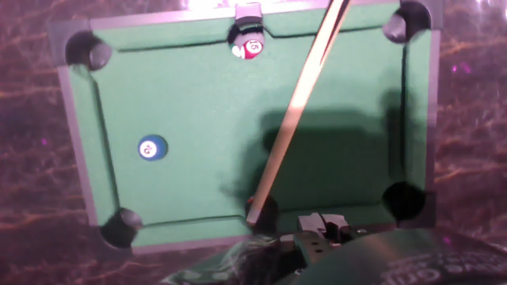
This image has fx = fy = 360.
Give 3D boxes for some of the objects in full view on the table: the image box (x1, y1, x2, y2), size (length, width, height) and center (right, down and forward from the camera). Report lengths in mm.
- blue billiard ball: [138, 135, 168, 161]; [24, 21, 25]; [-96, 3, 350] mm

